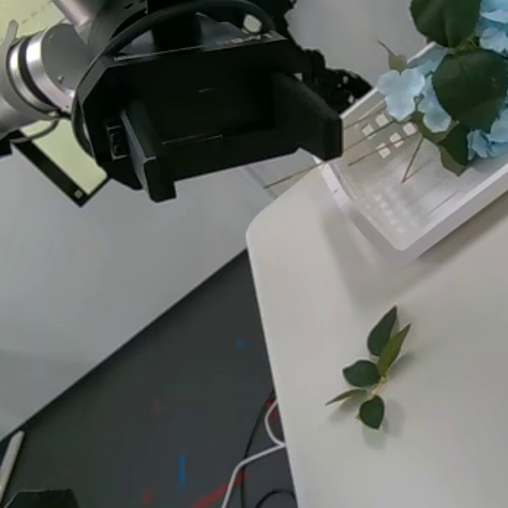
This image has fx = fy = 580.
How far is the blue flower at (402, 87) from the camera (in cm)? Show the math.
Physical size ~ 5.6 cm
Opposite edges: (396, 71), (413, 112)
Size in the image = sqrt((413 - 396)**2 + (112 - 71)**2) = 44 px
Distance from the camera = focal length * physical size / size in the image = 580 * 5.6 / 44 = 73.8 cm
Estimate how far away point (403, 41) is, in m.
2.465
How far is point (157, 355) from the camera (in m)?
2.606
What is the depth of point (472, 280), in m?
0.616
